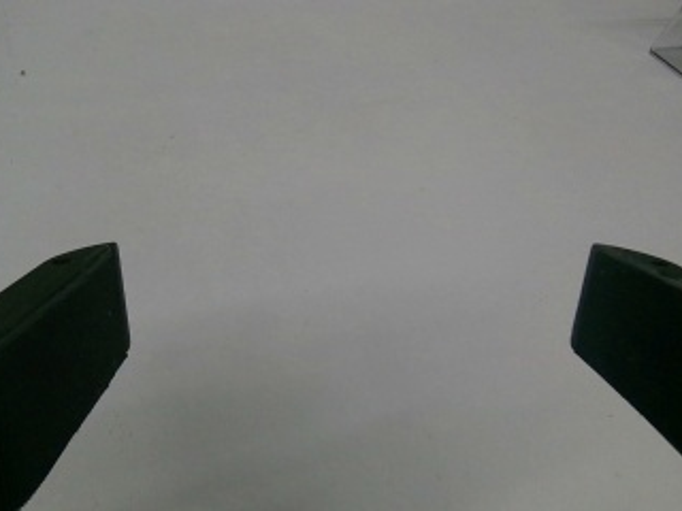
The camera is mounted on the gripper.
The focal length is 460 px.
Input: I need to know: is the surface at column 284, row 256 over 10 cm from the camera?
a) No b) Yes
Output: b
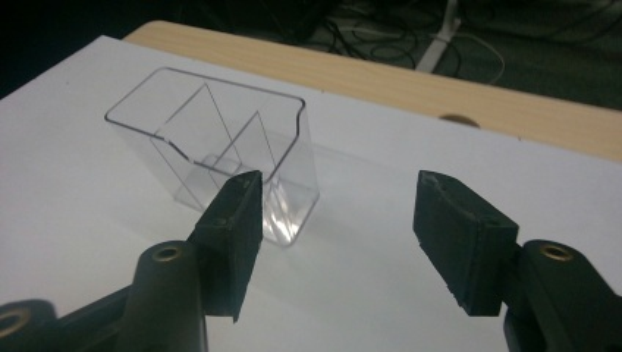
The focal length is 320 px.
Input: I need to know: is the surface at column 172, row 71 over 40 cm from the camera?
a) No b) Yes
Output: a
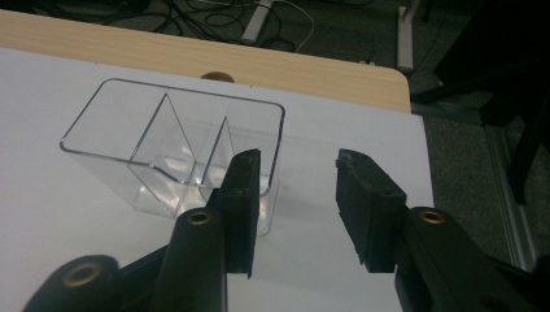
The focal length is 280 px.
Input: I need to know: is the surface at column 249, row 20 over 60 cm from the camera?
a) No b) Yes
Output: b
